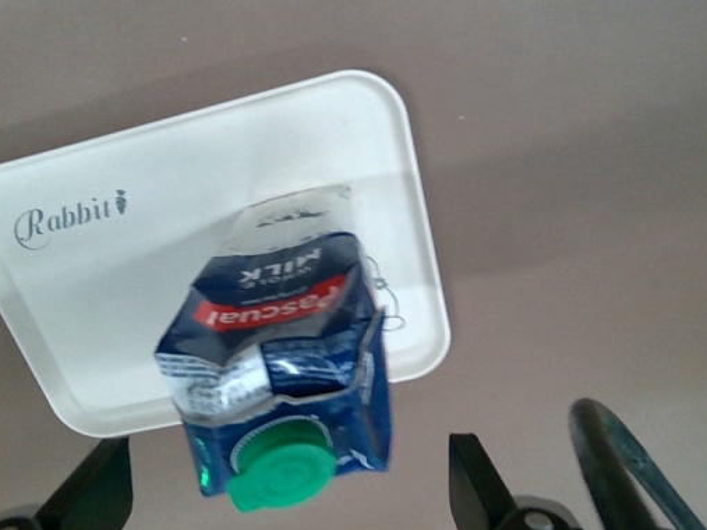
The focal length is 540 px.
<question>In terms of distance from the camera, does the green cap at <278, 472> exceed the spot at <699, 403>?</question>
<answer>No</answer>
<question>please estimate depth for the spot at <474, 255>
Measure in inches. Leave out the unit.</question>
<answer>14.6</answer>
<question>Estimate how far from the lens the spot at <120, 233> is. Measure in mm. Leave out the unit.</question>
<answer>356</answer>
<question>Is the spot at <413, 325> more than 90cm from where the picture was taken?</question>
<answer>No</answer>
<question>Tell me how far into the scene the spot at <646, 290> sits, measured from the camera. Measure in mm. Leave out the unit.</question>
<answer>381</answer>
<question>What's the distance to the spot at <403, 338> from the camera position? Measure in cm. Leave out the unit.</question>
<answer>39.0</answer>
